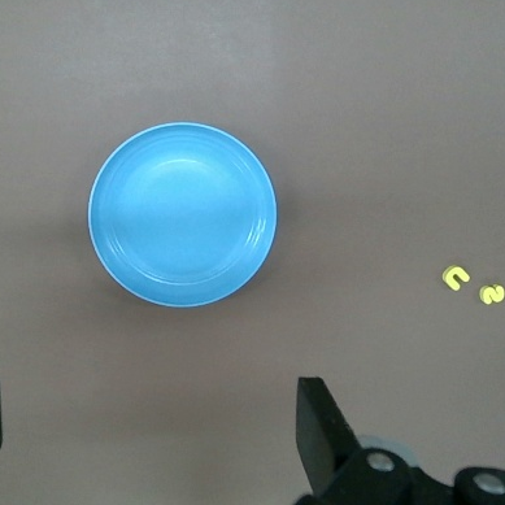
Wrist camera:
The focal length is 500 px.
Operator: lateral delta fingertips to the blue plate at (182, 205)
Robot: Right by 10 millimeters
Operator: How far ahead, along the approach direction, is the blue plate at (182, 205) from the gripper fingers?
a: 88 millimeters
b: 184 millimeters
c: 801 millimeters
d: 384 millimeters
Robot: d
